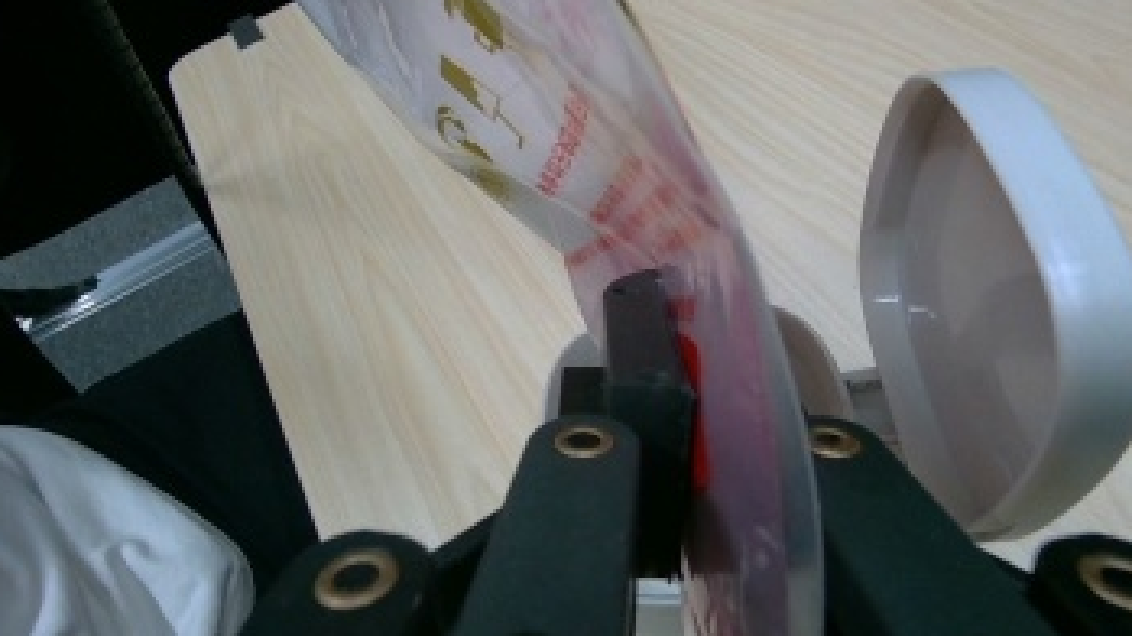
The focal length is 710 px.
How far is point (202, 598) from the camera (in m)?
0.329
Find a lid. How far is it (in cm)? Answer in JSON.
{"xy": [1000, 283], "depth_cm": 10.9}
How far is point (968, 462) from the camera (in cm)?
13.0
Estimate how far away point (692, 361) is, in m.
0.088
